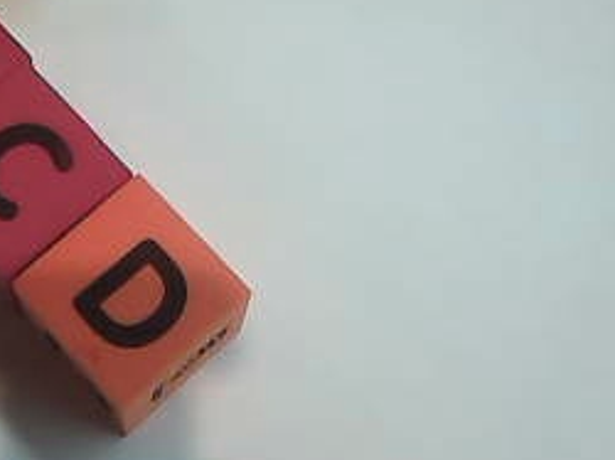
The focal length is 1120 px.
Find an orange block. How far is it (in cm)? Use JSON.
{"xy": [134, 296], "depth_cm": 32.4}
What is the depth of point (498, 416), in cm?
36.1
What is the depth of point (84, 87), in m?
0.405
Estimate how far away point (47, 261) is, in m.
0.327
